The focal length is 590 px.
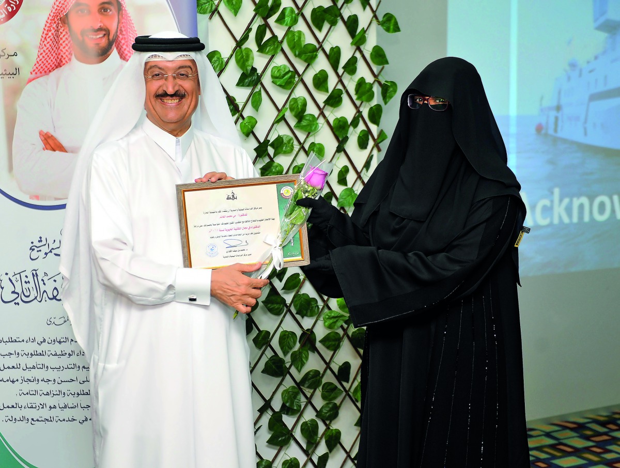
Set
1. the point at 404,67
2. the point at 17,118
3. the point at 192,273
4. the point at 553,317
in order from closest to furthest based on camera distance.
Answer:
the point at 192,273 < the point at 17,118 < the point at 404,67 < the point at 553,317

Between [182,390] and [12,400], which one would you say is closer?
[182,390]

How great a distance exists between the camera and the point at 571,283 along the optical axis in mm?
3275

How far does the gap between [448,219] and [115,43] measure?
1289 mm

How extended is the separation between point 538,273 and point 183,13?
225 cm

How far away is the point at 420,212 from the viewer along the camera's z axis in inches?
65.6

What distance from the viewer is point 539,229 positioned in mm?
3174

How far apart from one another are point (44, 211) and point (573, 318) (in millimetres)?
2743

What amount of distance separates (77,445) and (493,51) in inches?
102

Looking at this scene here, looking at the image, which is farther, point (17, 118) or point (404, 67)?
point (404, 67)

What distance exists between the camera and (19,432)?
7.05 feet

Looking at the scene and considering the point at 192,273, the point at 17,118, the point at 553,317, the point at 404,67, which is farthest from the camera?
the point at 553,317

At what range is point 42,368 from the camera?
7.07ft

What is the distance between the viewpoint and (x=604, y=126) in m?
3.25

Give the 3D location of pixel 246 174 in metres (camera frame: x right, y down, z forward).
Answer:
(-0.20, -0.18, 1.83)

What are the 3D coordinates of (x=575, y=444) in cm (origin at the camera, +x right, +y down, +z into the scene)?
(132, 105, 296)

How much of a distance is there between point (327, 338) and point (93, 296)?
1.01 meters

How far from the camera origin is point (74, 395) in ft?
7.07

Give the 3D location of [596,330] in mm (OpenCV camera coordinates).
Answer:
(1621, 548, 3352)

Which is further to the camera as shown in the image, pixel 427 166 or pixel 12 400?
pixel 12 400

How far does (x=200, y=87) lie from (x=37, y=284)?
0.98 meters

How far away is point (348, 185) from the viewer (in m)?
2.44

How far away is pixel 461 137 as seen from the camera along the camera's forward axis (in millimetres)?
1619
